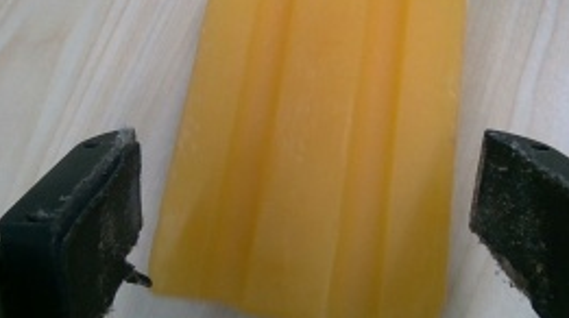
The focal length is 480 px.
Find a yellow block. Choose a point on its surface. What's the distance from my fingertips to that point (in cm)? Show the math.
Where the fingertips would meet: at (306, 160), depth ≈ 11.4 cm
Yellow block: at (317, 129), depth ≈ 12.0 cm
Ahead = object depth - fingertip depth = 12.0 - 11.4 = 0.6 cm
Right of the fingertips ≈ 0.3 cm
Down from the fingertips ≈ -0.7 cm
Distance = √(ahead² + right² + down²) = √(0.6² + 0.3² + (-0.7)²) = 1.0 cm
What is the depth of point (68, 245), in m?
0.066
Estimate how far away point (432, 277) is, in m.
0.108
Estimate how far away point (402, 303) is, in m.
0.107
